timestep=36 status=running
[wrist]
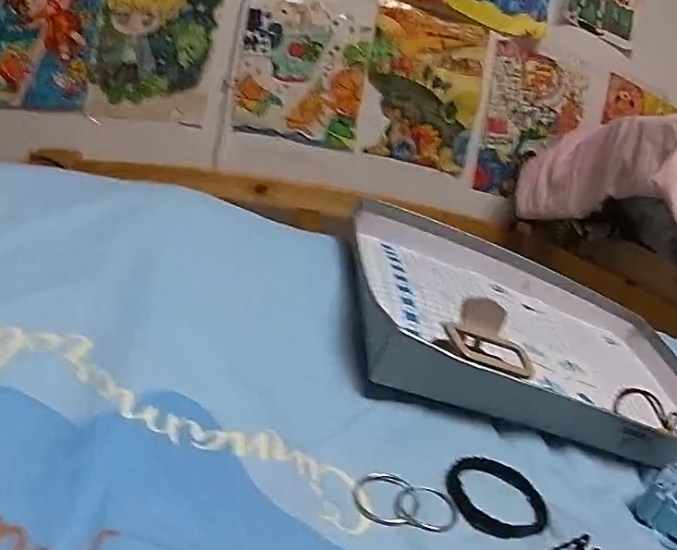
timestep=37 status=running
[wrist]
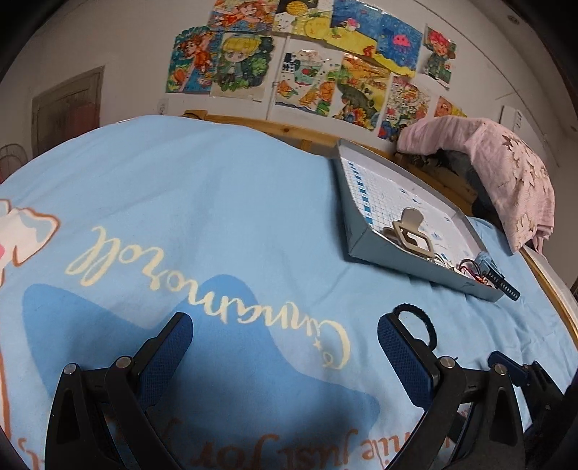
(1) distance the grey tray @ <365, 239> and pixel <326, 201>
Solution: approx 0.079 m
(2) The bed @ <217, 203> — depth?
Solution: About 0.169 m.
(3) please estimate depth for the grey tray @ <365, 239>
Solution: 0.189 m, roughly.
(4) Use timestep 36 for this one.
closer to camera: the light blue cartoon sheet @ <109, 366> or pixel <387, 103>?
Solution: It's the light blue cartoon sheet @ <109, 366>.
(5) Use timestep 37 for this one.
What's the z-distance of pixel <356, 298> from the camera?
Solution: About 0.182 m.
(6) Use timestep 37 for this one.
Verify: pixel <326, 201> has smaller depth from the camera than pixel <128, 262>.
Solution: No.
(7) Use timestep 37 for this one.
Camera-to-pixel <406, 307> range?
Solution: Around 0.185 m.
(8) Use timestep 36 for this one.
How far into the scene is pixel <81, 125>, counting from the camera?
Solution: The depth is 1.119 m.
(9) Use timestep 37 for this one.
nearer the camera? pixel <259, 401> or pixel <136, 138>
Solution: Pixel <259, 401> is in front.
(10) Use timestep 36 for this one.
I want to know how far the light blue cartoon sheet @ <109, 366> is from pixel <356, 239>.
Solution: Somewhere around 0.237 m.
